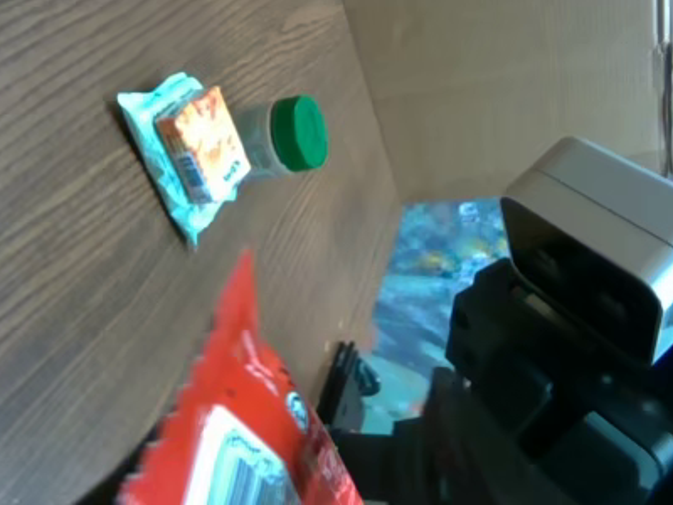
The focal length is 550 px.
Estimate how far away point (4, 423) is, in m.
0.28
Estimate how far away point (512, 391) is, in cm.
15.2
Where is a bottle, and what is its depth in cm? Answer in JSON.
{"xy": [281, 127], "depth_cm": 45.8}
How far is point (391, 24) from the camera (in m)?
0.85
